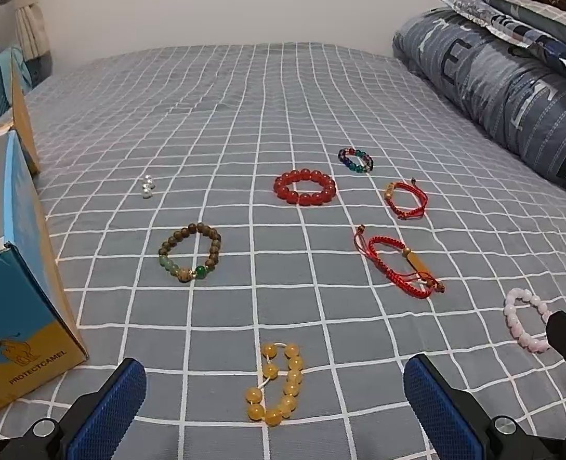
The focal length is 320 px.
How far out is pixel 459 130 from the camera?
0.677 m

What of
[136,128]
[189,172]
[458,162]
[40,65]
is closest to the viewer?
[189,172]

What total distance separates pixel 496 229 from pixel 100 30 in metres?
1.404

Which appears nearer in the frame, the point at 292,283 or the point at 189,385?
the point at 189,385

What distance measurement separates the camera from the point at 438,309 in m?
0.241

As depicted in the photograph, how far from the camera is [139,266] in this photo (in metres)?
0.258

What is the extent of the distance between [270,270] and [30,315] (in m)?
0.185

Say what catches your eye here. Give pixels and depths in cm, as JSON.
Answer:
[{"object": "bed", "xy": [381, 105], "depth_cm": 73.7}, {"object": "yellow beads", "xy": [277, 384], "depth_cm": 18.4}]

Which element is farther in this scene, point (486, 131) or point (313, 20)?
point (313, 20)

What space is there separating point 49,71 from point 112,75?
499mm

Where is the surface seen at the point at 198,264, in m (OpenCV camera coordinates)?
(-0.071, 0.028, 0.263)

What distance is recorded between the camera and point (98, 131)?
0.552 metres

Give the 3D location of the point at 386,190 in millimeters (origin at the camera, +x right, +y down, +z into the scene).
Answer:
(124, -50, 370)

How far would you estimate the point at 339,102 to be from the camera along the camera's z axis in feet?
2.370

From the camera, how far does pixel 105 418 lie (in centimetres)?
6.8

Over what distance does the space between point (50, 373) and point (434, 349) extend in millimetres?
285

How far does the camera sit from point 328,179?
0.382 meters

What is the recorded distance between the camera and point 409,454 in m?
0.145
